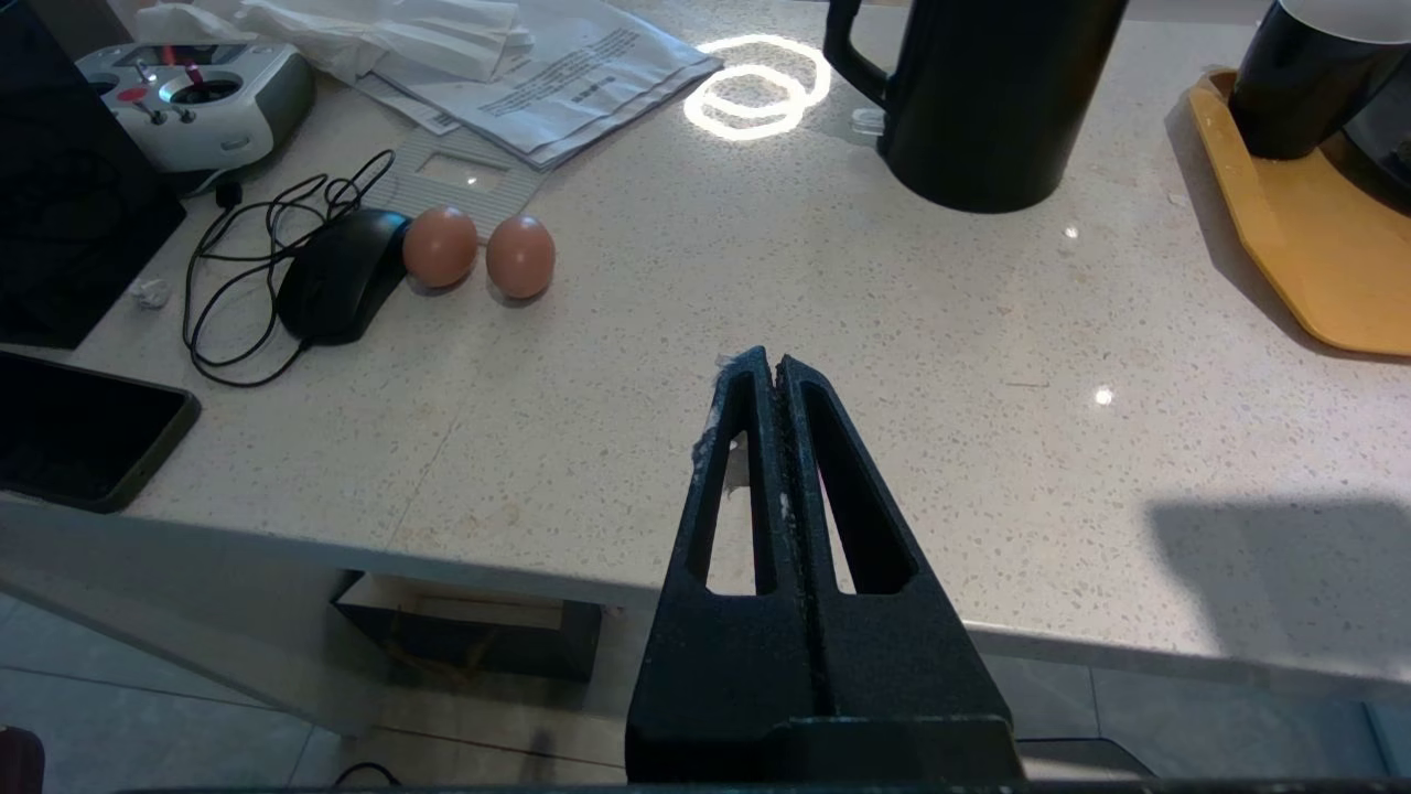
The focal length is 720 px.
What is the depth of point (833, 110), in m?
0.60
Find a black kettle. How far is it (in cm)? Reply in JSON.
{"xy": [987, 92], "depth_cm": 45.6}
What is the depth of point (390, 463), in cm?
40.9
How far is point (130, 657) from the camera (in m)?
1.29
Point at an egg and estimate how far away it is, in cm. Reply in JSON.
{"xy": [521, 244], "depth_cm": 45.5}
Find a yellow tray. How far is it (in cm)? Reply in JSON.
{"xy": [1325, 238], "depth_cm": 49.2}
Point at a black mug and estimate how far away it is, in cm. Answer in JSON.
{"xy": [1329, 47], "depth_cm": 46.8}
